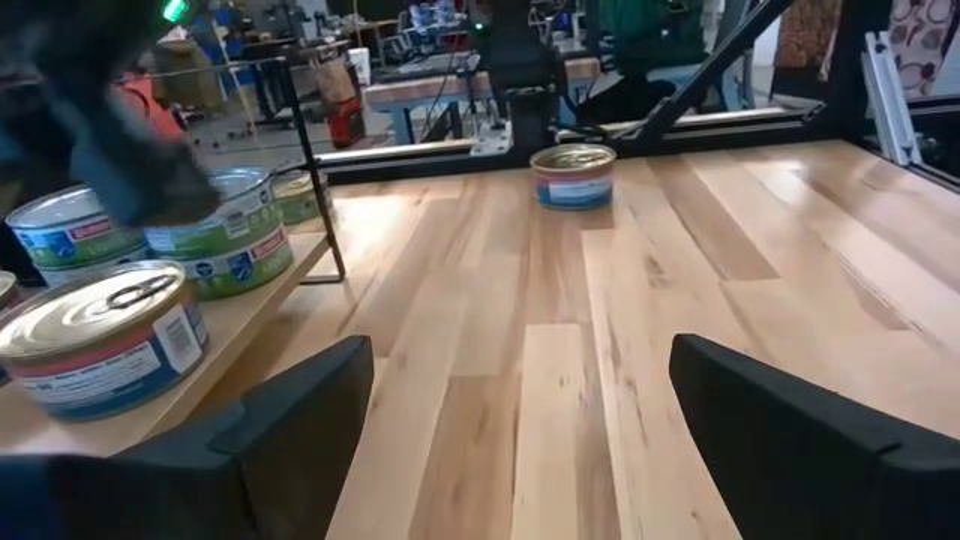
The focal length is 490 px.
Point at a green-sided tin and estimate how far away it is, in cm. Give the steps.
Position in the image: (234, 272)
Endpoints: (235, 253), (248, 289)
Size in the image = sqrt((248 - 235)**2 + (289 - 253)**2) = 38 px
Real size ~ 2.6 cm
Depth = focal length * real size / size in the image = 490 * 2.6 / 38 = 33.5 cm
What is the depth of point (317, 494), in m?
0.080
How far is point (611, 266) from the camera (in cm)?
37.5
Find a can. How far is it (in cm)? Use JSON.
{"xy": [105, 336], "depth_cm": 21.8}
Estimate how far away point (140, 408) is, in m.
0.232
